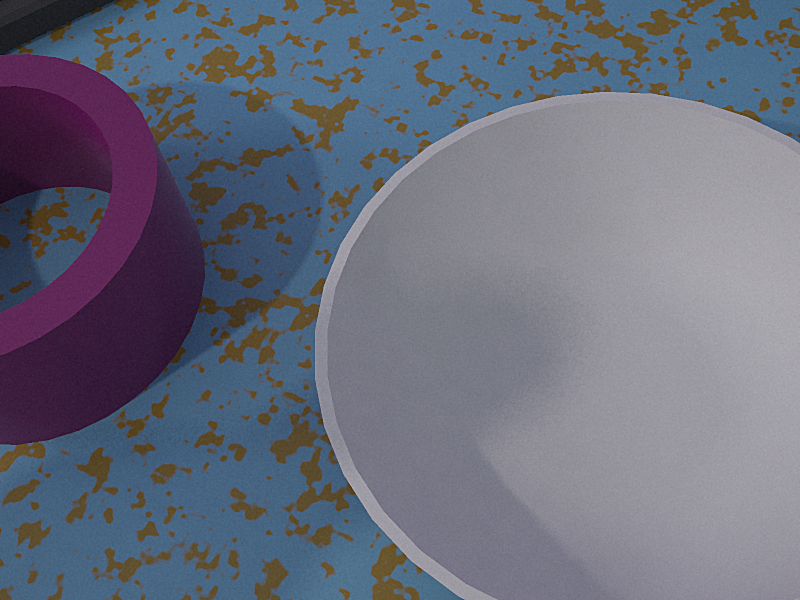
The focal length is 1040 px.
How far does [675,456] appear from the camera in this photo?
0.868ft

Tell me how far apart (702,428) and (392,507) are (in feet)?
0.287

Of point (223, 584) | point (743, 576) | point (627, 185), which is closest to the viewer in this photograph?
point (743, 576)

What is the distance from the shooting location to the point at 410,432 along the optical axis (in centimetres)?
26.2

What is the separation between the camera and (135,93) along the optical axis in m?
0.348

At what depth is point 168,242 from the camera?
27.7 cm

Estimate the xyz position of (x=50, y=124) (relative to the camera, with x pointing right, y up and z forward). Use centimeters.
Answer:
(-10.2, 5.1, 30.3)

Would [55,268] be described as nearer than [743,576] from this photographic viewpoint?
No

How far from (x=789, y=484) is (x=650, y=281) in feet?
0.222

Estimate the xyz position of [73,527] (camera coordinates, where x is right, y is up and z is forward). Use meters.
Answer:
(-0.086, -0.060, 0.275)

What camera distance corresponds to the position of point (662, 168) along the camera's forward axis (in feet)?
0.931

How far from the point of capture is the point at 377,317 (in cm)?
26.9

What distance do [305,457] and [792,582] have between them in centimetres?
12.4

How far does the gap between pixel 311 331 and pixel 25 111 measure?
0.341 ft

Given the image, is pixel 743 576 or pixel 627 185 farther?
pixel 627 185

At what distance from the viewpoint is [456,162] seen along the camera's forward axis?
0.912 feet

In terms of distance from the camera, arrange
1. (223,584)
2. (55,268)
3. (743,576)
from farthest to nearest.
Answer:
1. (55,268)
2. (223,584)
3. (743,576)

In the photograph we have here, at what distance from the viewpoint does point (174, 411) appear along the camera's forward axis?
0.948 feet

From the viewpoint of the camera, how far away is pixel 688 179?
0.282 metres

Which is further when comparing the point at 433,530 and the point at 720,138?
the point at 720,138

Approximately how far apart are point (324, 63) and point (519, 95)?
0.066 m

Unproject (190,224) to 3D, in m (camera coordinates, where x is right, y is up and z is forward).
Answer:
(-0.061, 0.022, 0.301)
